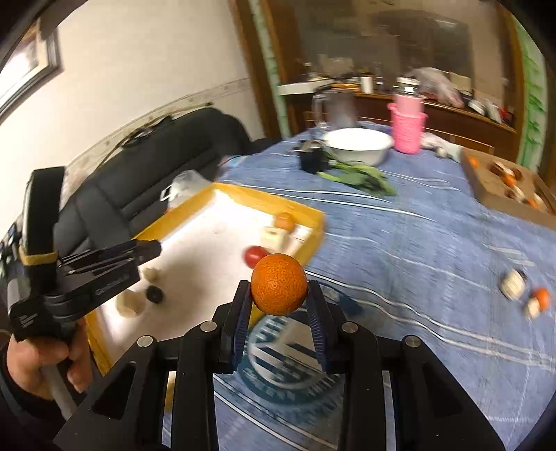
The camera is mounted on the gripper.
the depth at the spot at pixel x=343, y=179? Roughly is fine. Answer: 354 mm
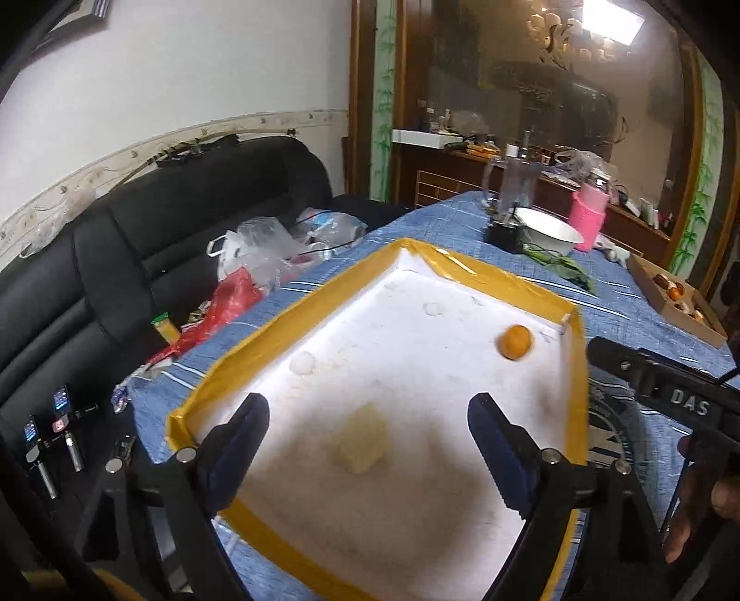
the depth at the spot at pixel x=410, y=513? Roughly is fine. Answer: 137 mm
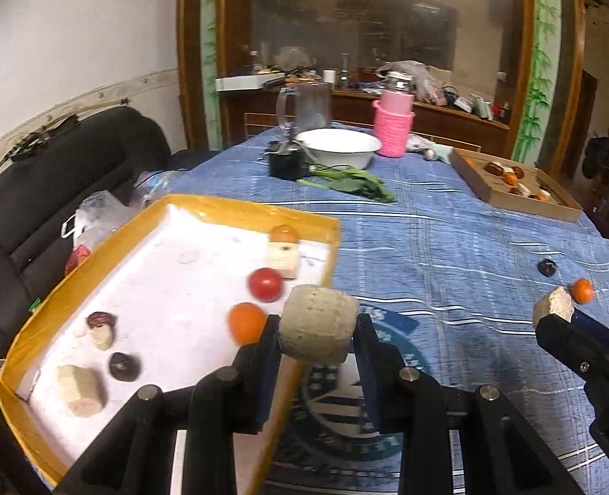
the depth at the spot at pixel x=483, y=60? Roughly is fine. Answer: 792 mm
